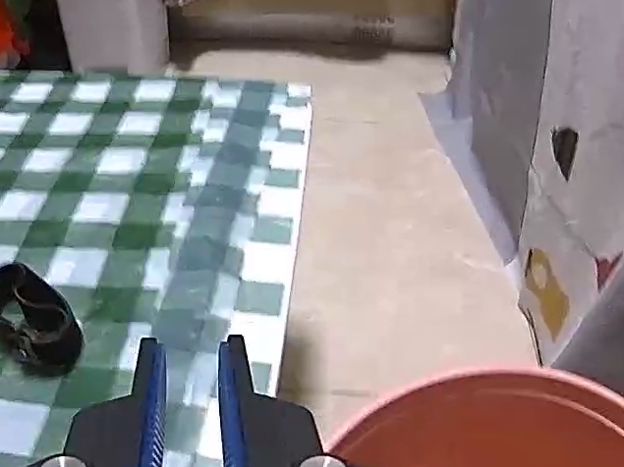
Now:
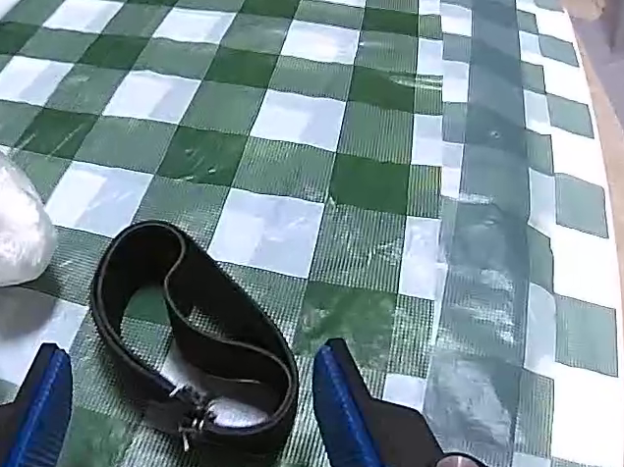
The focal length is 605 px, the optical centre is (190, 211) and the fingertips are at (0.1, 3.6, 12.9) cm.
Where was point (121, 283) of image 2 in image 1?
out of view
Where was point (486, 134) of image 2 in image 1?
[212, 199]
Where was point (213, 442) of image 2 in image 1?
[37, 354]
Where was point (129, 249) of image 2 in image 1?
[0, 276]
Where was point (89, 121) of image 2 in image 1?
out of view
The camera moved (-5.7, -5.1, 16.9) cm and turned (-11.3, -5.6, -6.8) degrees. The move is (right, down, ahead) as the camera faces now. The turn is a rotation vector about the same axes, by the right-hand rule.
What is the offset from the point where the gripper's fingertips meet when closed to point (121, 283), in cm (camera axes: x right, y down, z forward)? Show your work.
In image 1: out of view, so can't triangulate
Depth: about 17.0 cm
Right of the camera = (x - centre x) * depth / focal length = (121 - 190) * 17.0 / 605 = -1.9 cm
Down from the camera = (y - centre y) * depth / focal length = (283 - 211) * 17.0 / 605 = 2.0 cm
From the fingertips = (right, down, depth) - fingertips = (-1.9, 2.0, 17.0) - (0.1, 3.6, 12.9) = (-2.0, -1.6, 4.1) cm
Between the fingers? no
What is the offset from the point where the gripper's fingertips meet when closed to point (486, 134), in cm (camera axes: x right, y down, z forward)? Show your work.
In image 1: (212, 199)
Lens distortion: too large to triangulate
Depth: about 21.7 cm
Right of the camera: about 11.7 cm
Down from the camera: about -3.0 cm
From the fingertips = (right, down, depth) - fingertips = (11.7, -3.0, 21.7) - (0.1, 3.6, 12.9) = (11.6, -6.6, 8.8) cm
Between the fingers? no
